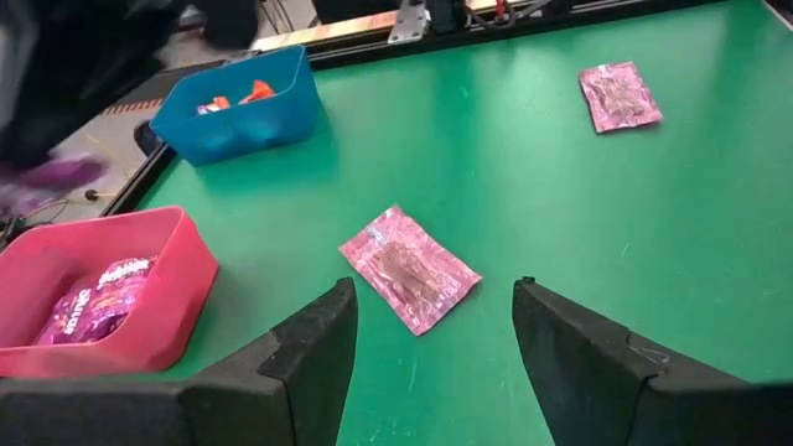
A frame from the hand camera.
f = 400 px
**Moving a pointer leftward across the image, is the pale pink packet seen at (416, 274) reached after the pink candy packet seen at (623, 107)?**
Yes.

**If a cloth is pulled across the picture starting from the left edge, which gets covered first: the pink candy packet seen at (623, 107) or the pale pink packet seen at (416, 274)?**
The pale pink packet.

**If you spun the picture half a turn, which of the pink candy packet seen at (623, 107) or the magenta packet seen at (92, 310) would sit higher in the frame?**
The magenta packet.

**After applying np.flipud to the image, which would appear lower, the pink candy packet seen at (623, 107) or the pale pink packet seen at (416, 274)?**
The pink candy packet.

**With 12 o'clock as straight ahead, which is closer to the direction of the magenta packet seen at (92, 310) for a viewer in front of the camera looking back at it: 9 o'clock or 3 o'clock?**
3 o'clock.

